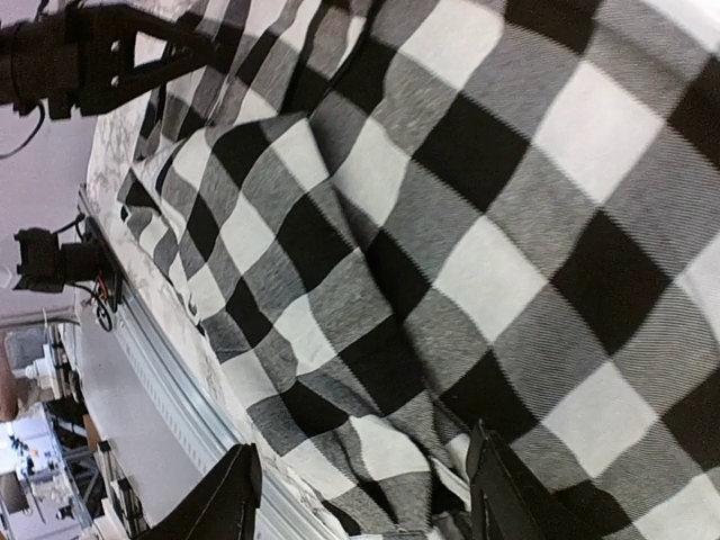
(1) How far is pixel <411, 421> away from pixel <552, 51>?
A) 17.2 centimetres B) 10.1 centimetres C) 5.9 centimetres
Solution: A
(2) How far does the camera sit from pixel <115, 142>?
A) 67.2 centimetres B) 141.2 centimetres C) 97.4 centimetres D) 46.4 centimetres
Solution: D
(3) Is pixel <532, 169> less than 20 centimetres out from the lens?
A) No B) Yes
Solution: B
